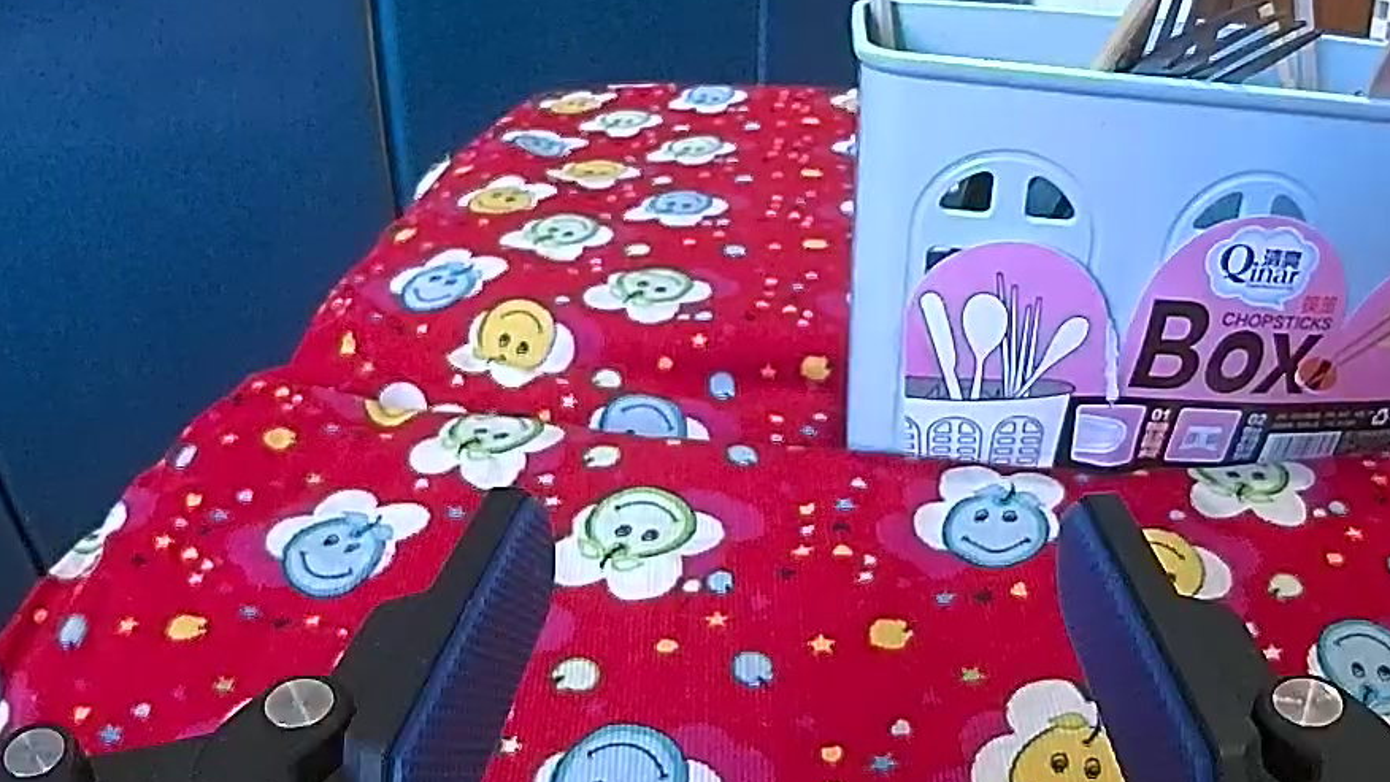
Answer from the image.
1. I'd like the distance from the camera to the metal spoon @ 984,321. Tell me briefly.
The metal spoon @ 984,321 sits 23.4 centimetres from the camera.
